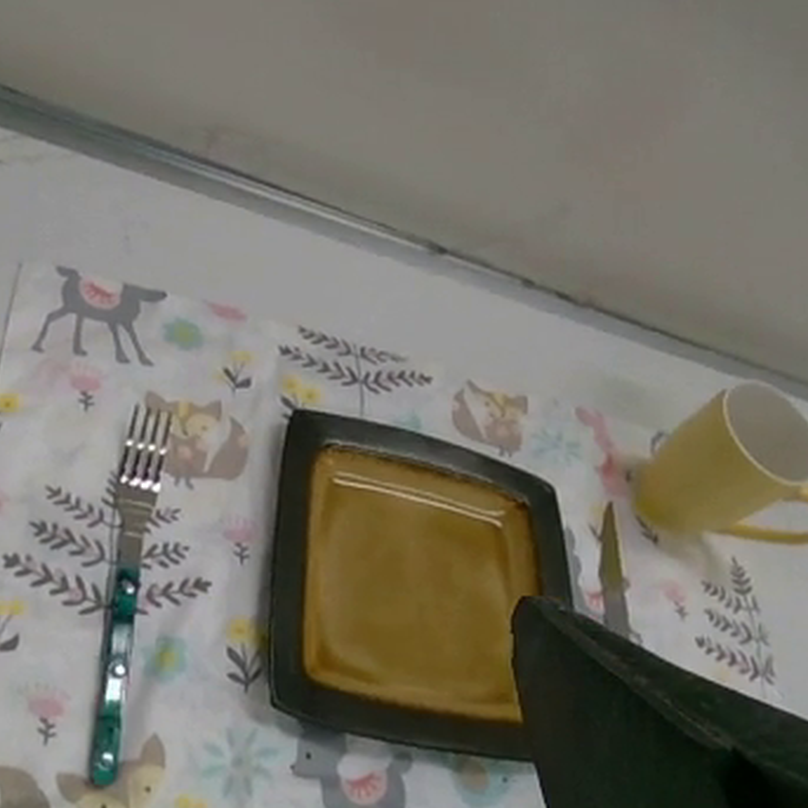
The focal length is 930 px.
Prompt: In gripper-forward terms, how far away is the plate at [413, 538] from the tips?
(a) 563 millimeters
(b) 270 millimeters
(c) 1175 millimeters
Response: (b) 270 millimeters

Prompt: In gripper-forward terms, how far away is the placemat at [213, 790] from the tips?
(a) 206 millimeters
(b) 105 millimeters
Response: (b) 105 millimeters

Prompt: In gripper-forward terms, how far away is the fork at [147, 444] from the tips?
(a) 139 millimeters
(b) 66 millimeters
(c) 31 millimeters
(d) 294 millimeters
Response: (d) 294 millimeters

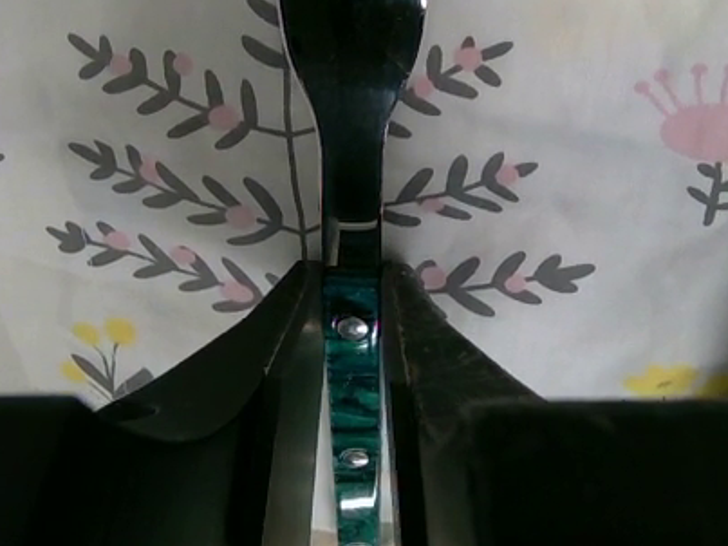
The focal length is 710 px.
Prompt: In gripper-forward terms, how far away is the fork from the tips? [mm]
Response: 9 millimeters

